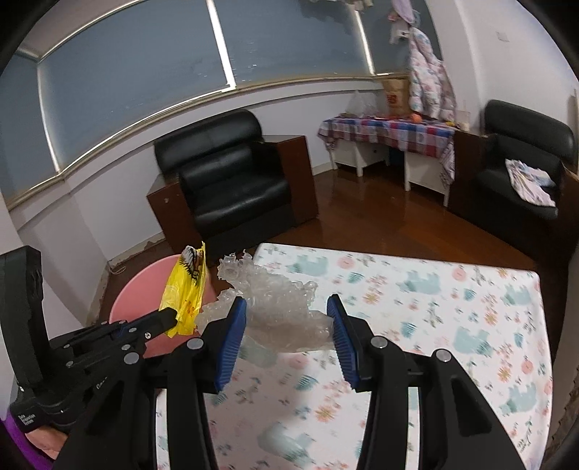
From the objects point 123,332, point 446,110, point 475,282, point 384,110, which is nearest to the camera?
point 123,332

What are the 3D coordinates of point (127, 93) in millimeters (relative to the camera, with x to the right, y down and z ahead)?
(-1185, -1125, 1016)

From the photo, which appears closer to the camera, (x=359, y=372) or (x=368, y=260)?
(x=359, y=372)

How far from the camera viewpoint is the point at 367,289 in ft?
0.982

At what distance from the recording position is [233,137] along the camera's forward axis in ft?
4.661

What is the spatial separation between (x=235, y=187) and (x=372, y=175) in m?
1.285

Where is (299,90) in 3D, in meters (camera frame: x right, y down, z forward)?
(0.099, -1.356, 1.603)

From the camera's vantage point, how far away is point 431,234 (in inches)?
41.87

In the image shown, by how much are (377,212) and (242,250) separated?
0.885 metres

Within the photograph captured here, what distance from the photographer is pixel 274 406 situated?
0.642 ft

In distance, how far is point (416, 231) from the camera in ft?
3.658

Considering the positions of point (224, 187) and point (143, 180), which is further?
point (143, 180)

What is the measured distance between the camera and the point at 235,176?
1.417 m

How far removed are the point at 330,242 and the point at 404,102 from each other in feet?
4.264

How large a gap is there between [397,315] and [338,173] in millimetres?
1996

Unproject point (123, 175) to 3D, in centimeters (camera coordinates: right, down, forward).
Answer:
(-127.0, -54.6, 131.6)

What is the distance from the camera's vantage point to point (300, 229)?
1.370 metres

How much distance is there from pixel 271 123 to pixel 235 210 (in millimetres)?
1037

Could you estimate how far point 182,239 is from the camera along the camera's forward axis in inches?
42.26

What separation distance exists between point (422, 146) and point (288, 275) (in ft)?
4.454

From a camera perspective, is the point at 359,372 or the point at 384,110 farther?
the point at 384,110

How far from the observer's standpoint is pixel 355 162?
6.061 ft

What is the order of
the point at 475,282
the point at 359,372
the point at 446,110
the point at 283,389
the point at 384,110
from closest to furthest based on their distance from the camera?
the point at 359,372, the point at 283,389, the point at 475,282, the point at 446,110, the point at 384,110
